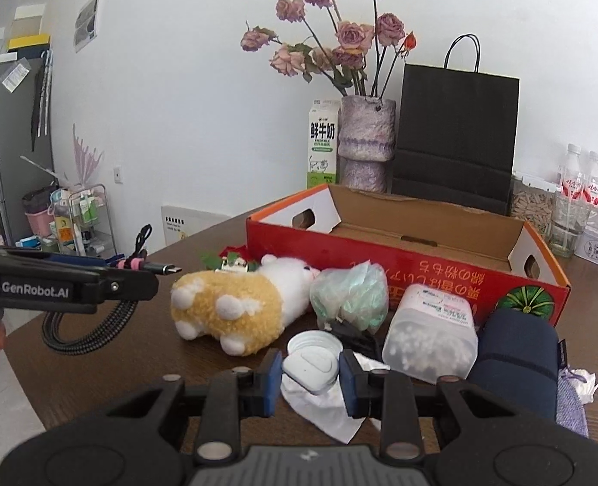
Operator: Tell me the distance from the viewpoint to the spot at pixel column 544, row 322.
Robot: approx. 8 inches
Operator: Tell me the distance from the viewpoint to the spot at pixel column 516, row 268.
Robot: approx. 14 inches
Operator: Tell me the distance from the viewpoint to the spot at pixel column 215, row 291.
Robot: approx. 9 inches
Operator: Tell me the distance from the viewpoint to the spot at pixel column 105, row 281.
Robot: approx. 6 inches
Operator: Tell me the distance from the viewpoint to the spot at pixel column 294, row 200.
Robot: approx. 17 inches
